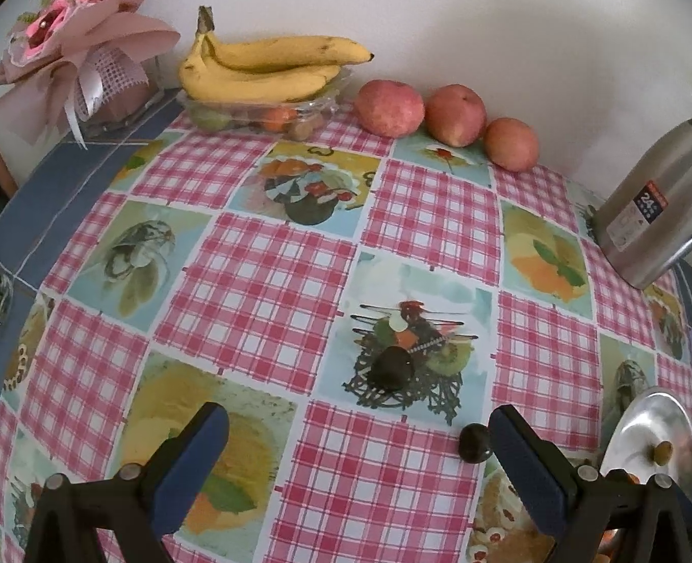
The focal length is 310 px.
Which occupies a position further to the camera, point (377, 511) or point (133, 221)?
point (133, 221)

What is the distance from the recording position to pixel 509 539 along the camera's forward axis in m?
0.138

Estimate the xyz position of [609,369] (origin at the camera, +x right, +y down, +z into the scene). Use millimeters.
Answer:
(249, 75, 209)

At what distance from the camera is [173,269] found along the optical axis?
0.222 metres

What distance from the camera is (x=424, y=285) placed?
0.770 feet

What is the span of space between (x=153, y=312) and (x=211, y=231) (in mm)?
81

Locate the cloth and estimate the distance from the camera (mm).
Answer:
(259, 286), 221 mm

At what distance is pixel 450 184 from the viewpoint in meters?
0.297

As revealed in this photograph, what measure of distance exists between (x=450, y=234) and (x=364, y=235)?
7.6 cm

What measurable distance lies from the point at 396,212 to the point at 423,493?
0.220 metres

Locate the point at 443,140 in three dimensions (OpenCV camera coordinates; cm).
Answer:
(11.5, -17.1, 33.7)

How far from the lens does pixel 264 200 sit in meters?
0.262

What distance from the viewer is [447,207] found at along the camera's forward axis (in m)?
0.277

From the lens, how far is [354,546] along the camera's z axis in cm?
13.6

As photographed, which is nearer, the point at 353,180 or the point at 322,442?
the point at 322,442

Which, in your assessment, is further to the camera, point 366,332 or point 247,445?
point 366,332

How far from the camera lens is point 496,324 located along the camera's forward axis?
8.77 inches

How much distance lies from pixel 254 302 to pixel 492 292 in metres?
0.186
